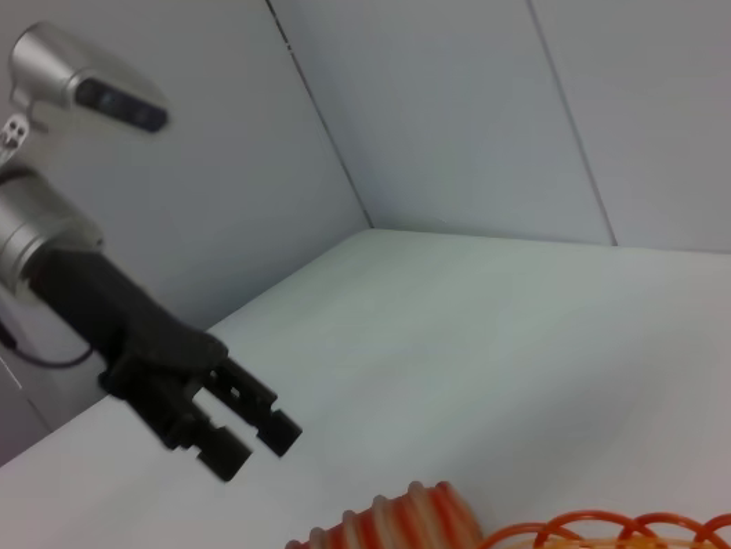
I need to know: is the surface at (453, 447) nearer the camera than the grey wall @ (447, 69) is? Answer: Yes
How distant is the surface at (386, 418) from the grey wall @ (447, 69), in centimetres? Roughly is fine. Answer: 31 cm
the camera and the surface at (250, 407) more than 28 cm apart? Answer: Yes
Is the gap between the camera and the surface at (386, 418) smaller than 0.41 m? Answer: No
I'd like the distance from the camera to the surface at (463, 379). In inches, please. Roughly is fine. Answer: 23 in
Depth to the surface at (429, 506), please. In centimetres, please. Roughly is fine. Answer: 41 cm
